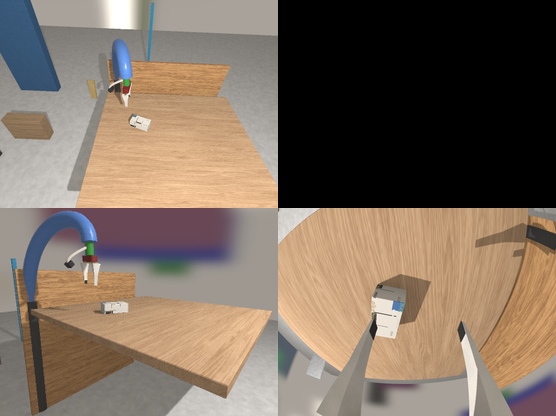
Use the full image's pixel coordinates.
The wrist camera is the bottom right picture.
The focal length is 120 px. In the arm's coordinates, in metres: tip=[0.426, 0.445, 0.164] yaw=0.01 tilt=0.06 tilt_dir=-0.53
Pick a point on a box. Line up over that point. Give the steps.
Box: at (387, 309)
Spot straight below the gripper: (415, 271)
Gap right in the picture ~ -0.058 m
Gap up in the picture ~ -0.061 m
Picture right, in the arm's axes = (cos(yaw), sin(yaw)) = (cos(0.01), sin(0.01)) = (1.000, 0.010)
Picture up, in the arm's axes = (-sin(yaw), cos(yaw)) = (-0.010, 1.000)
Move = gap right * picture right + gap up * picture up = -0.058 * (1.000, 0.010) + (-0.061) * (-0.010, 1.000) = (-0.057, -0.062) m
Goal = tip + move = (0.426, 0.445) + (-0.057, -0.062) = (0.369, 0.383) m
Distance to move = sqrt((-0.057)**2 + (-0.062)**2) = 0.084 m
Lined up before moving (within 0.02 m)? 0.084 >= 0.02, so no
